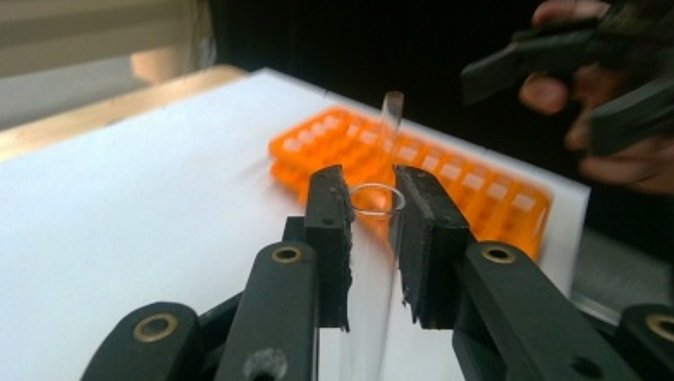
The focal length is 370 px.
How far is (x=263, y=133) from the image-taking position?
1.508 feet

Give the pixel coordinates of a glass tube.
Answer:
(372, 270)

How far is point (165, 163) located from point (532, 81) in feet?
1.110

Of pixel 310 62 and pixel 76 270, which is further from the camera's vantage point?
pixel 310 62

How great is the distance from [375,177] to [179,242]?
0.565ft

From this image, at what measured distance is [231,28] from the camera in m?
1.400

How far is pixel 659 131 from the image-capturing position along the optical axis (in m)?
0.184

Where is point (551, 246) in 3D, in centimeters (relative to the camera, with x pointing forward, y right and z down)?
(34.8, 19.9, 5.2)

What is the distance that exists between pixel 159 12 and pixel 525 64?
1766 mm

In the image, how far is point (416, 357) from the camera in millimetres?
247

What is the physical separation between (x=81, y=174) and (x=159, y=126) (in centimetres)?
11.3

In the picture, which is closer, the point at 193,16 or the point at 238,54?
the point at 238,54

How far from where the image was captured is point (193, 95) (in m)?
0.561

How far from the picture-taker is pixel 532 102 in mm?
241

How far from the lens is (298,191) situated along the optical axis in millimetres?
354

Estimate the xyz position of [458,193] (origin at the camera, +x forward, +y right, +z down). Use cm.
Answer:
(32.4, 10.5, 0.2)

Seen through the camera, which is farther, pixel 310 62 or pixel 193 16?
pixel 193 16

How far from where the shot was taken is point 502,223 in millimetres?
302
